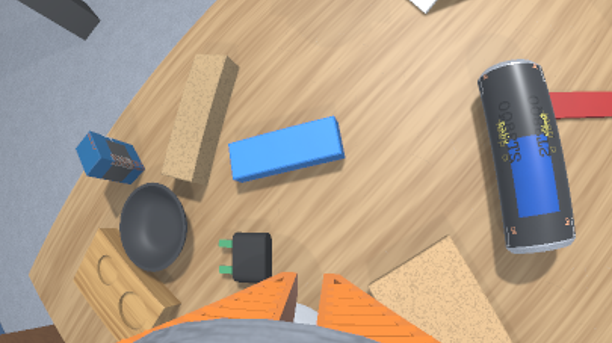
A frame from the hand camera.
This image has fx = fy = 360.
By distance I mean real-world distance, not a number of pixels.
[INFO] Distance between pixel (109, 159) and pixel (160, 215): 72 mm
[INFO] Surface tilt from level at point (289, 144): 0 deg
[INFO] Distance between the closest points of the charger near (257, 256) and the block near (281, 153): 42 mm
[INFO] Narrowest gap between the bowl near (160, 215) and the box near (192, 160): 8 mm
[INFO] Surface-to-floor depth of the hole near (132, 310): 5 mm
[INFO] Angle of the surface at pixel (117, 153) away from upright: 0 deg
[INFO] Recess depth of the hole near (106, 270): 4 mm
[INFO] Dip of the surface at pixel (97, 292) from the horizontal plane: 1 deg
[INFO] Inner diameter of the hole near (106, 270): 30 mm
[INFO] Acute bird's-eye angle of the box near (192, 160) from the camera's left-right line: 77 deg
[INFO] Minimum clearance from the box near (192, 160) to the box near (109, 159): 44 mm
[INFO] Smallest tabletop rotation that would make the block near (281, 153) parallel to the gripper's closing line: 12 deg
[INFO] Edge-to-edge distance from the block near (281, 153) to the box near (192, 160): 21 mm
